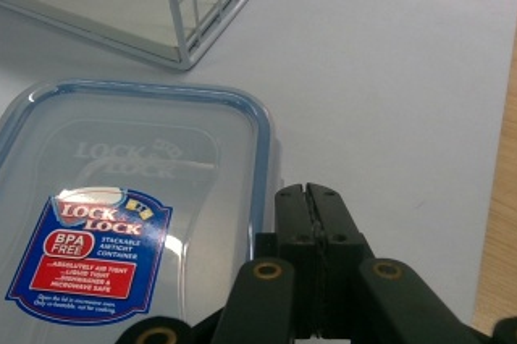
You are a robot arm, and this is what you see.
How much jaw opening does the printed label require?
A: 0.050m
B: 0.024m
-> A
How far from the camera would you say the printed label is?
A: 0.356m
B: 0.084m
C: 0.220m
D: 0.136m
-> D
